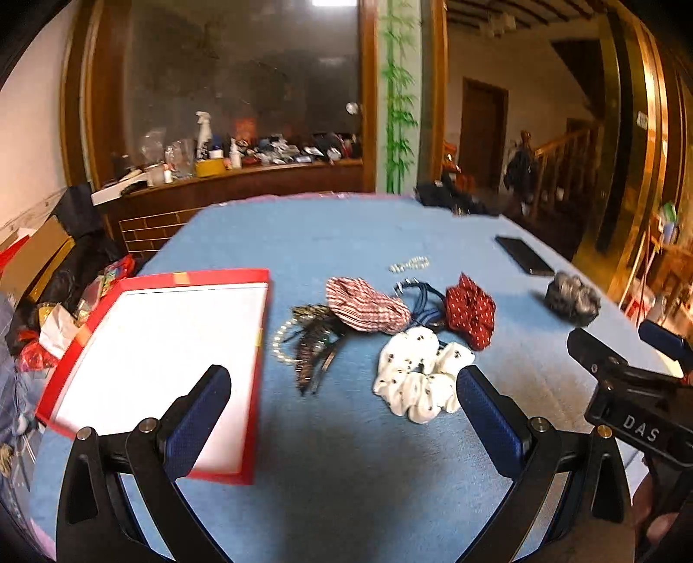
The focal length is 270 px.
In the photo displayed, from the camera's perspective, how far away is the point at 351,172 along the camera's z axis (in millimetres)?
843

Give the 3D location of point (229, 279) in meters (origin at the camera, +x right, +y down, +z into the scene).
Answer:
(-0.151, -0.014, 0.327)

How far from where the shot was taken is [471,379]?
91 mm

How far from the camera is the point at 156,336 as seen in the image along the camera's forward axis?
0.826 feet

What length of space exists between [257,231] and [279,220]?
6.8cm

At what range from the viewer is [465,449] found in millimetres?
166

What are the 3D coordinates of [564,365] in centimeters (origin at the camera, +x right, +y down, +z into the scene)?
(25.5, 8.7, 22.2)

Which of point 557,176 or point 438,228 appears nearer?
point 438,228

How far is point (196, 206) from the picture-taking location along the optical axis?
82.2 centimetres

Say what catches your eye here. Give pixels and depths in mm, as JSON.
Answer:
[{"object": "red box", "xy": [256, 377], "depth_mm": 215}, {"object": "blue tablecloth", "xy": [347, 455], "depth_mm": 170}, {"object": "red polka-dot scrunchie", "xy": [470, 310], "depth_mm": 259}, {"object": "dark hair combs", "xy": [314, 347], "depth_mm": 235}, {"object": "red plaid scrunchie", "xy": [368, 305], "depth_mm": 229}, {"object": "navy striped headband", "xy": [422, 299], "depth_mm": 310}]

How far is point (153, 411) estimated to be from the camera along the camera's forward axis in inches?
6.94

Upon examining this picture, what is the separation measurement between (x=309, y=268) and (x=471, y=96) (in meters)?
4.916

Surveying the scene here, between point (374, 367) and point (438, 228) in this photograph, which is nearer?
point (374, 367)

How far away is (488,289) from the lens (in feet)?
1.153

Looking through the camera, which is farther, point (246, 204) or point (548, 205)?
point (548, 205)

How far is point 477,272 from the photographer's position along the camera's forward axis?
0.390 metres

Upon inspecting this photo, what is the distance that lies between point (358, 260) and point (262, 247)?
0.176m

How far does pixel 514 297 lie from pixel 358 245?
0.895 ft
